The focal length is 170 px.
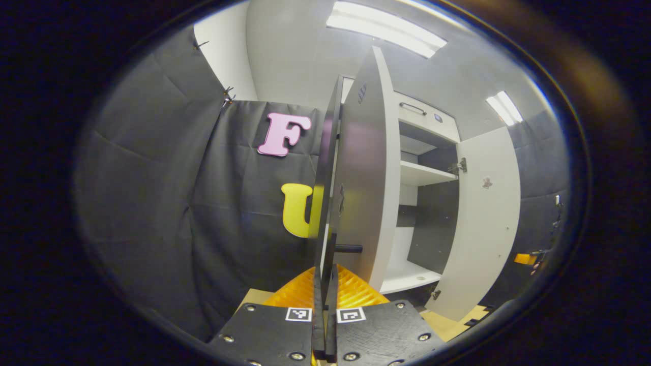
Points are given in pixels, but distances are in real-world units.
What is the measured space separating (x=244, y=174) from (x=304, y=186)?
0.466 ft

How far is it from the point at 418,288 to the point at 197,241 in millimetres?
493

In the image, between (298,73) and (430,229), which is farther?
(298,73)

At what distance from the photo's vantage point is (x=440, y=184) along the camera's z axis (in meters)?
0.252

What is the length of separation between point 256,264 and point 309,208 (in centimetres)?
19.6

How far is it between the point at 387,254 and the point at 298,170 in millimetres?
323

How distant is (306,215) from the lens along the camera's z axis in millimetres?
353

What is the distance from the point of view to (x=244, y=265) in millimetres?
298

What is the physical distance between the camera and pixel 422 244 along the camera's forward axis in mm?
266

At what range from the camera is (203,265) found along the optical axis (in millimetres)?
262

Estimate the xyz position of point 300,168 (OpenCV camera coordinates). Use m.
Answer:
(-0.056, -0.048, 0.382)

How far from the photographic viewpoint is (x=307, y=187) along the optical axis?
37.1cm

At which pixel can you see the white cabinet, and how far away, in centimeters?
(422, 175), 22.3 centimeters

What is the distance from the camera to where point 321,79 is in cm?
74.8

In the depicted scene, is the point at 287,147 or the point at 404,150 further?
the point at 287,147

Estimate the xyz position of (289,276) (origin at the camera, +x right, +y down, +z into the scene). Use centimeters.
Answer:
(-8.2, 24.4, 32.5)

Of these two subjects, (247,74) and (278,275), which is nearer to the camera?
(278,275)

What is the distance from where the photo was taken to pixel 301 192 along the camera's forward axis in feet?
1.193
